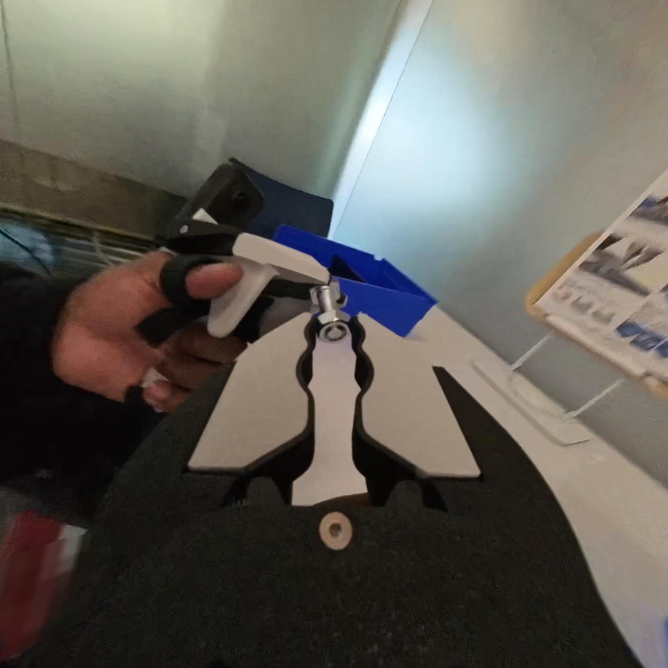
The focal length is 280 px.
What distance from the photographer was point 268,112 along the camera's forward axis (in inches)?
43.64

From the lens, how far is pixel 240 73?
100.0 cm

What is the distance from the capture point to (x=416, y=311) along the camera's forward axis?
0.544 meters

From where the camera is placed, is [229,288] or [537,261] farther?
[537,261]

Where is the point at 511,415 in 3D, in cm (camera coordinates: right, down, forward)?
(31.9, 14.7, 50.5)

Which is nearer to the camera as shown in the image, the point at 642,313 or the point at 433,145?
the point at 642,313

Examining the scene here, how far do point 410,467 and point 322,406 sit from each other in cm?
28.1

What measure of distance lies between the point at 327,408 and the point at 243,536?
0.294 m

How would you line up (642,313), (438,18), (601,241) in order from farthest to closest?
1. (438,18)
2. (601,241)
3. (642,313)

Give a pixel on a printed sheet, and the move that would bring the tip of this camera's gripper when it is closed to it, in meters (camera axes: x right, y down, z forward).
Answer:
(614, 296), offset (0.542, -0.062, 0.398)

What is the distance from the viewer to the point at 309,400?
0.079 m

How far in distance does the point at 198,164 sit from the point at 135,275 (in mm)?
1208

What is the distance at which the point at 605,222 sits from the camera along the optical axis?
0.605 metres

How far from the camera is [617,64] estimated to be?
61.2 centimetres

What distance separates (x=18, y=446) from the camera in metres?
0.178

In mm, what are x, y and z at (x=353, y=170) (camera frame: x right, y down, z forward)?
(95, -789, 1350)

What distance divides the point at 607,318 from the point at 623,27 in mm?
648

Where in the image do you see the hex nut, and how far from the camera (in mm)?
(331, 331), 137 mm

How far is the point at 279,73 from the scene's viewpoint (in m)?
1.051
